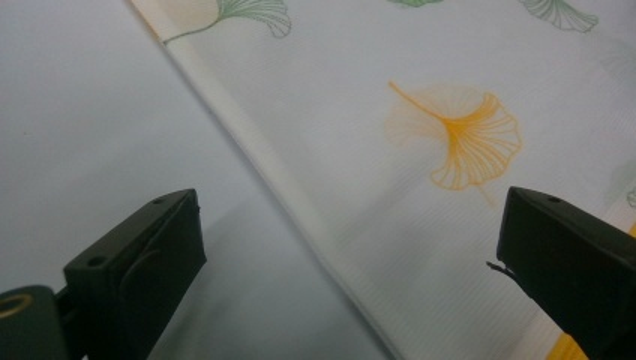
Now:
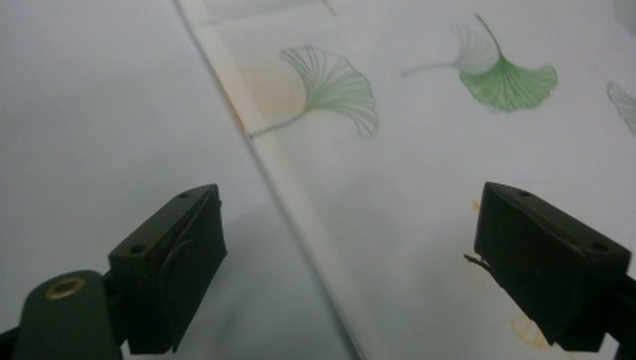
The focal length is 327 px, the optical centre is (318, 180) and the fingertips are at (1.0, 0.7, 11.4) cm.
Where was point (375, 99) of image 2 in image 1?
[287, 5]
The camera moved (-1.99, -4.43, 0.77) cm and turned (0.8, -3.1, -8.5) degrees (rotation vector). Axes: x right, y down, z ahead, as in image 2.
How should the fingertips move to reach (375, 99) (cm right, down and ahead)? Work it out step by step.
Match in image 1: (287, 5)
Lens distortion: small
Corrected for the turn = (287, 5) rotated by (-0.8, 3.1, 8.5) degrees = (330, 10)
Shift in y = 10 - 99 = -89 px
Pixels from centre = 10 - 180 = -170 px
Depth = (focal length * move down - pixels from centre * move ahead) / shift = (327 * (-4.43) - (-170) * 0.77) / (-89) = (-1448.61 - (-130.9)) / (-89) = -1317.71 / (-89) = 14.8 cm
Right of the camera = (x - centre x) * depth / focal length = (375 - 318) * 14.8 / 327 = 2.6 cm
Down from the camera = (y - centre y) * depth / focal length = (99 - 180) * 14.8 / 327 = -3.7 cm
Offset = (right, down, depth) - fingertips = (2.6, -3.7, 14.8) - (1.0, 0.7, 11.4) = (1.6, -4.4, 3.4) cm
Would closing now pinch that exact spot? no
